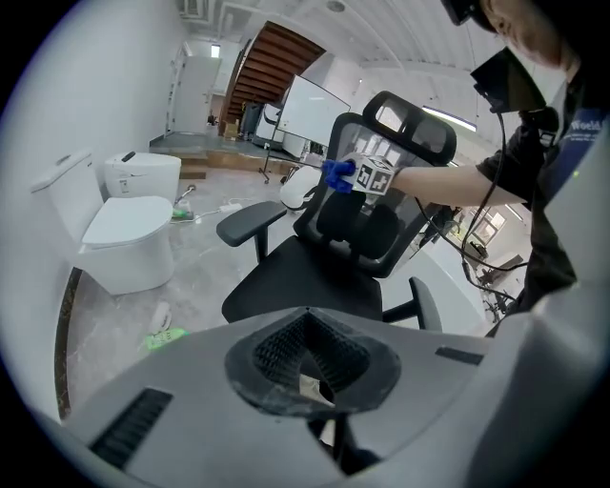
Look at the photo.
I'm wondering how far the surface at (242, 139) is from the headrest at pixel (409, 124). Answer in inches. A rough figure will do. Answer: around 159 in
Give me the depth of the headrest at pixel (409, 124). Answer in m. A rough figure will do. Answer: around 0.38 m
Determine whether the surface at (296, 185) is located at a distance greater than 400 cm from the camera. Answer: no
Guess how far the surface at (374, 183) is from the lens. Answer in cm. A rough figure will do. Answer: around 31 cm
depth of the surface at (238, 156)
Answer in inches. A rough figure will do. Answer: around 82 in
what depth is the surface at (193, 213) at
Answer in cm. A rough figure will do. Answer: around 114 cm
